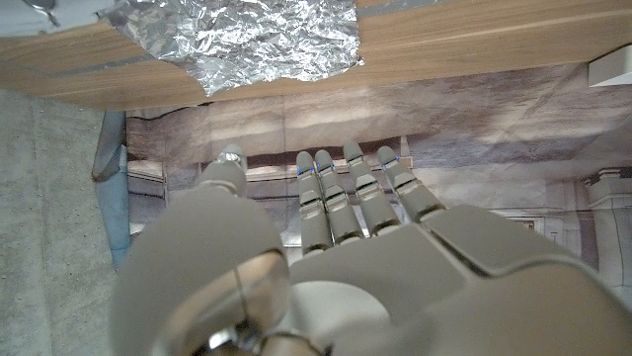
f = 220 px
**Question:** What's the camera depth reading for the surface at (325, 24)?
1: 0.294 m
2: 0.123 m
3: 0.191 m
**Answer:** 1

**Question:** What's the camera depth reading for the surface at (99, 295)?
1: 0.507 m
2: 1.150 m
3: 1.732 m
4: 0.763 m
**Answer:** 4

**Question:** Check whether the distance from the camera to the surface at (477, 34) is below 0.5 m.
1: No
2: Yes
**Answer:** 2

